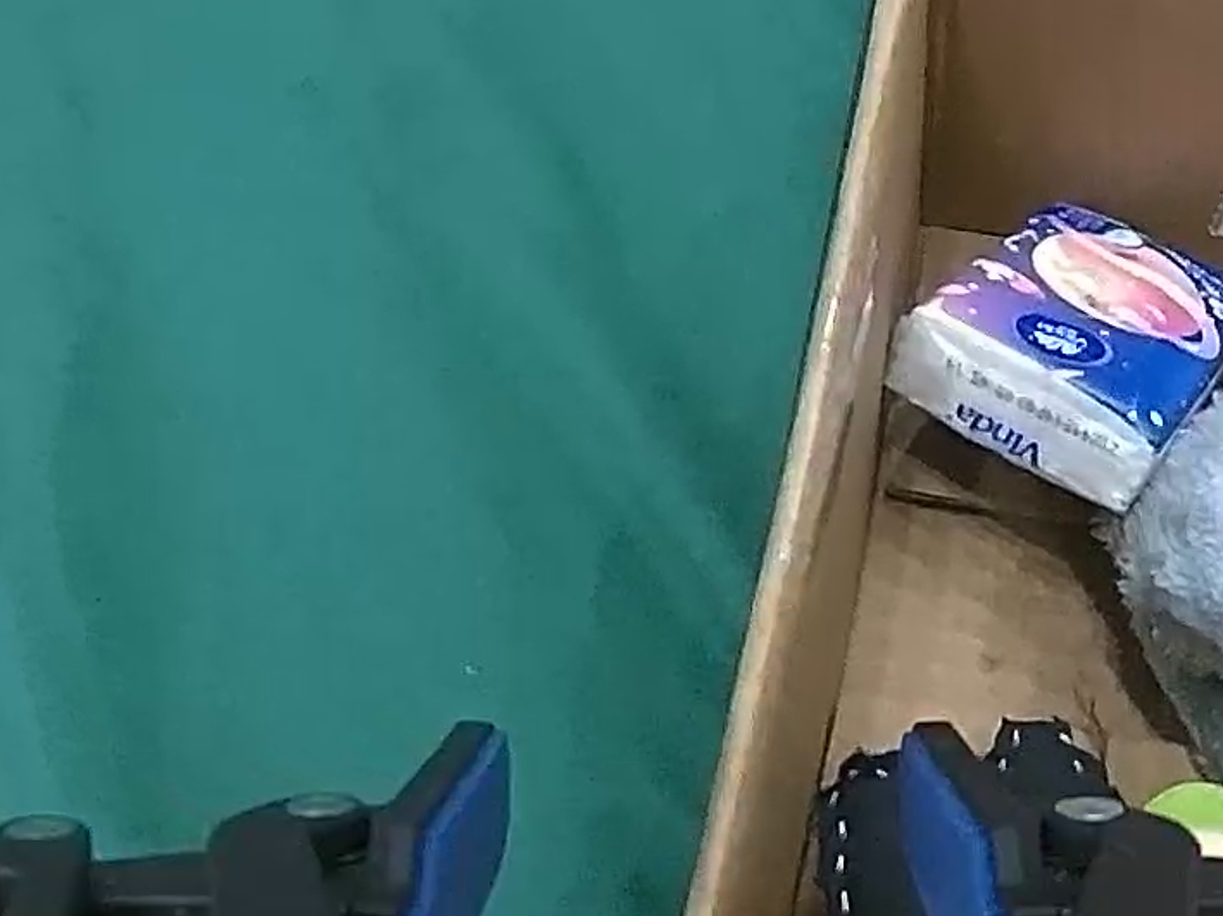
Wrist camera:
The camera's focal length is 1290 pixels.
Should someone behind the camera, looking the same way, grab the tissue pack with their left or right hand if they want to reach across their body? left
After spinning the image half a turn, is the tissue pack on the left-hand side? yes
